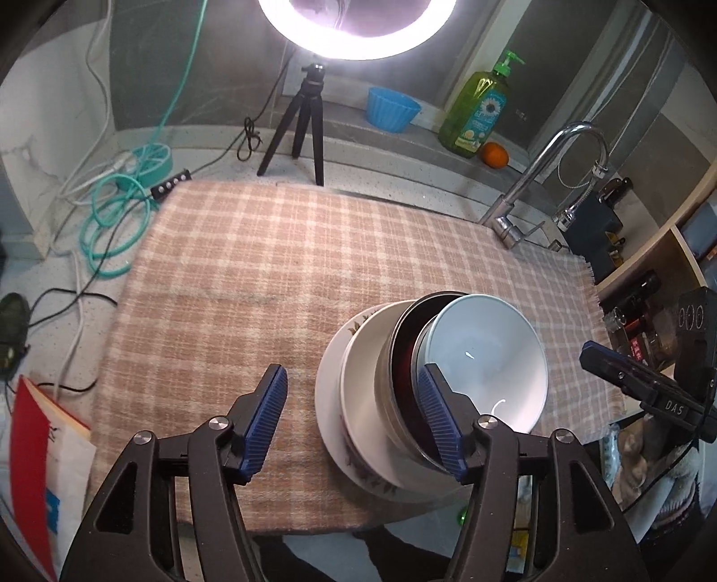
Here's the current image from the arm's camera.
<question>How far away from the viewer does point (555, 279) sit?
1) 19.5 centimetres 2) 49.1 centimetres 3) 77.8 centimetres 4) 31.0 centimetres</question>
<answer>2</answer>
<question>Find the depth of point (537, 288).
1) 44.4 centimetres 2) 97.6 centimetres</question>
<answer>1</answer>
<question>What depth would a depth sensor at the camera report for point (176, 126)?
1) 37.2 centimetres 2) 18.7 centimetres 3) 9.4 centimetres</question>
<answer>1</answer>
